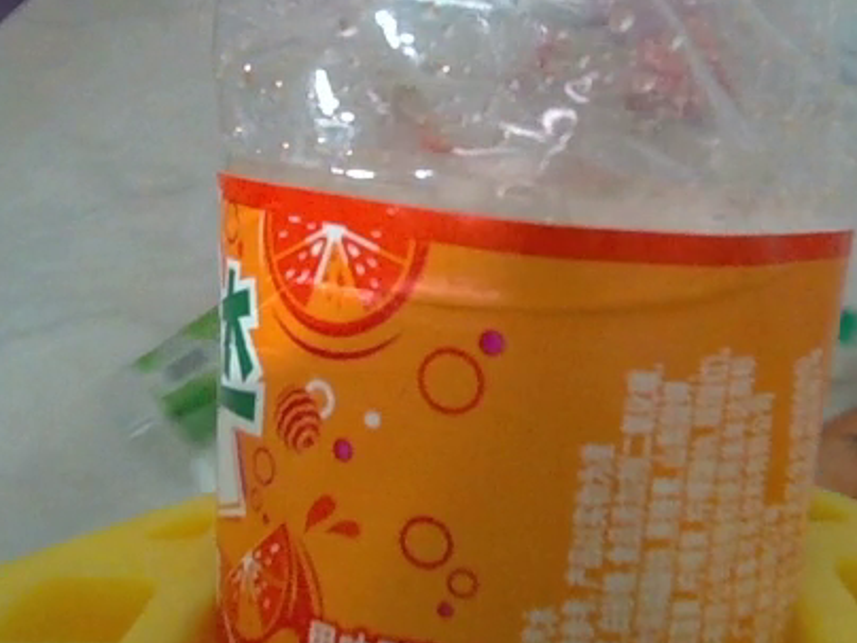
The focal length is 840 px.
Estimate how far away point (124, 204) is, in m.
0.627
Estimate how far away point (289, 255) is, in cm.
5.8
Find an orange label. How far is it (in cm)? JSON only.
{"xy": [518, 446], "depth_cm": 5.4}
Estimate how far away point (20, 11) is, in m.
0.809
